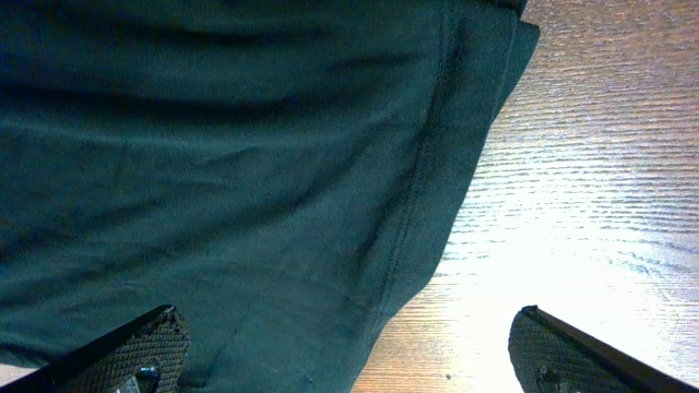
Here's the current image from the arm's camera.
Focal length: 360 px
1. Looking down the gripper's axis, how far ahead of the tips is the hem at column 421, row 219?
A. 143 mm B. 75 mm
B
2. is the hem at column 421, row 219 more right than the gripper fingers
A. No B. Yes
B
